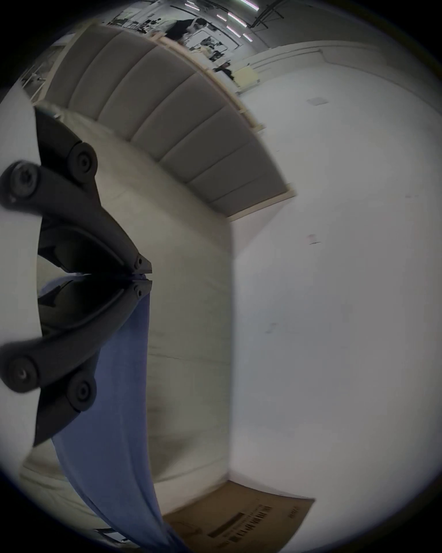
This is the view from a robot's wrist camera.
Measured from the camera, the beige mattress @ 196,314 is 512 mm away.
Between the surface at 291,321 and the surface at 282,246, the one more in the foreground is the surface at 291,321.
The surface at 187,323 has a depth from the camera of 475 mm.
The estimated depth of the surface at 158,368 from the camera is 364 mm.
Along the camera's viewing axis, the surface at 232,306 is 682 mm out.
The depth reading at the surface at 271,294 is 644 mm.
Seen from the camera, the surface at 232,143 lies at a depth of 454 mm.
